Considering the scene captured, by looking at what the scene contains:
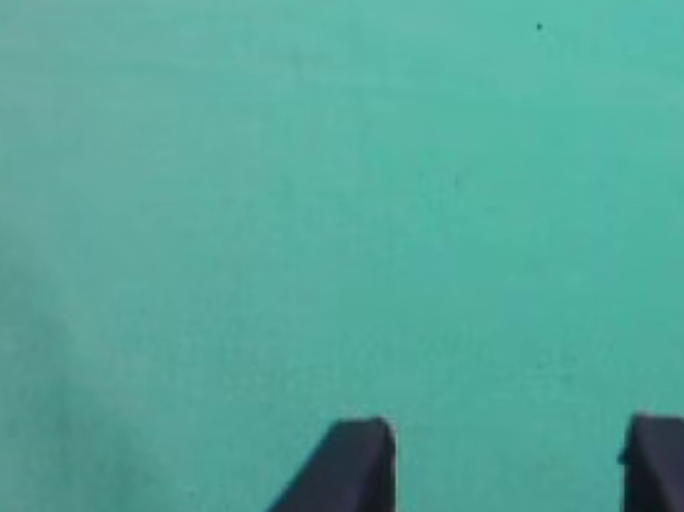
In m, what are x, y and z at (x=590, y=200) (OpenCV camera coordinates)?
(0.070, -0.016, 0.341)

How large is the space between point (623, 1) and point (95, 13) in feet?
0.581

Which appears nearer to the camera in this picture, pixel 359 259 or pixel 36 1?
pixel 359 259

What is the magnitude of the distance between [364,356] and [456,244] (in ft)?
0.153

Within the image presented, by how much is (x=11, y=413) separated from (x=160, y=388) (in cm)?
3.3

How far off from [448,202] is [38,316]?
112mm

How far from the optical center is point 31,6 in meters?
0.411

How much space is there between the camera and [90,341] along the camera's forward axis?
1.011ft

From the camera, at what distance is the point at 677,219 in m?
0.335

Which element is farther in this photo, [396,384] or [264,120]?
[264,120]

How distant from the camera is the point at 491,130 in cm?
36.6

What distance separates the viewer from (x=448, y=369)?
0.298 meters

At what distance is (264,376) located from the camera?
0.299 metres

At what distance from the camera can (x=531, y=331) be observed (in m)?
0.306

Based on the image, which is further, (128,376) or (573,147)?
(573,147)

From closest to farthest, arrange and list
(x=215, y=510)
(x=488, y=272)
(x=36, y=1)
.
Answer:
(x=215, y=510), (x=488, y=272), (x=36, y=1)

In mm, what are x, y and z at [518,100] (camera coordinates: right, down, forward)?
(55, -48, 376)

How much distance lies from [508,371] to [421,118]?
4.07 inches

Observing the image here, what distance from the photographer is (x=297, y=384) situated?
0.296 m

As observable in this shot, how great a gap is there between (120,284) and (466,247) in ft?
0.295

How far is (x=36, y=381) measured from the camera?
300mm

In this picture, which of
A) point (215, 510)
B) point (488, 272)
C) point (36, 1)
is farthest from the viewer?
point (36, 1)

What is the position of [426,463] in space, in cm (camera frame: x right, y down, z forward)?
(1.9, 4.7, 27.8)
